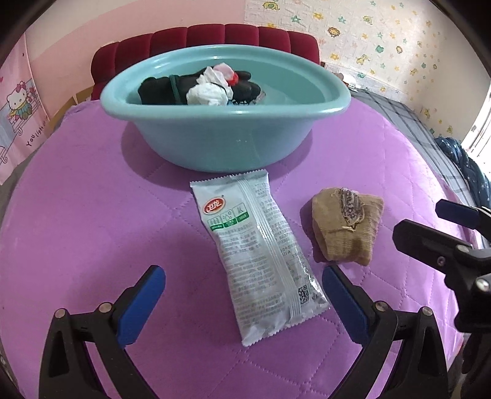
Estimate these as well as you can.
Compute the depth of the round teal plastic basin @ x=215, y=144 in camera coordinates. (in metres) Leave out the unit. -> 0.117
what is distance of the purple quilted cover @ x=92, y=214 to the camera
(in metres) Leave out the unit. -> 0.137
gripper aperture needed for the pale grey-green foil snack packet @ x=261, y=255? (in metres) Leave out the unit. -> 0.053
